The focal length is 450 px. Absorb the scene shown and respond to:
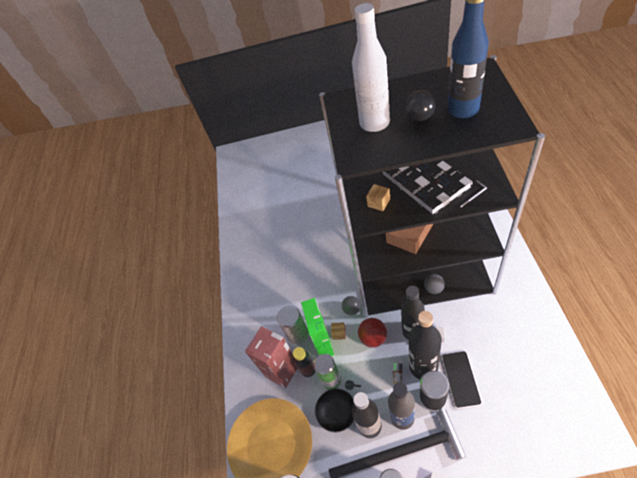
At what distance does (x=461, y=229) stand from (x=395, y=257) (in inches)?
7.50

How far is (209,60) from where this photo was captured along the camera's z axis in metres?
1.557

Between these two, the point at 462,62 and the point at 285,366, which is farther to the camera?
the point at 285,366

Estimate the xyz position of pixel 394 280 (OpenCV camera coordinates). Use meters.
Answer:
(0.227, 0.125, 1.351)

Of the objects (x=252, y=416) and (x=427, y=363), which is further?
(x=252, y=416)

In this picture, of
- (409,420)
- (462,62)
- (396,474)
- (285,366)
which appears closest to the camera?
(462,62)

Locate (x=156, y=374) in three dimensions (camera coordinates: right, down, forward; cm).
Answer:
(-72.6, 60.9, 202.5)

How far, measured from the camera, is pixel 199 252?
238.8 centimetres

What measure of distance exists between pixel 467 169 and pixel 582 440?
678 millimetres

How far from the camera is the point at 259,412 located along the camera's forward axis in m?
1.192

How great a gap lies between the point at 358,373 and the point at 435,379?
23.5 cm

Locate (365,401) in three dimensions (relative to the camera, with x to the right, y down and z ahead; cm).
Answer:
(9.9, 34.2, 94.8)

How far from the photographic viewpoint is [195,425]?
6.118ft

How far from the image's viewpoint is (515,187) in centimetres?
227.4

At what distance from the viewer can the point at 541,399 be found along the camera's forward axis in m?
1.104

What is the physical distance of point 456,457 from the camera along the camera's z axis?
1.044 metres

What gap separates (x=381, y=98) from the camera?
0.830m

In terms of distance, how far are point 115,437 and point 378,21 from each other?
1.930m

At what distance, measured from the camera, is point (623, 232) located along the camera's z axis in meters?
2.030

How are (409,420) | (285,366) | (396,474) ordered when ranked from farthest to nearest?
(285,366)
(409,420)
(396,474)

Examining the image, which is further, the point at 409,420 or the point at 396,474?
the point at 409,420

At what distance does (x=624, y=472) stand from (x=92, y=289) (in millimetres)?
2427

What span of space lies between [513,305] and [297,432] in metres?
0.677
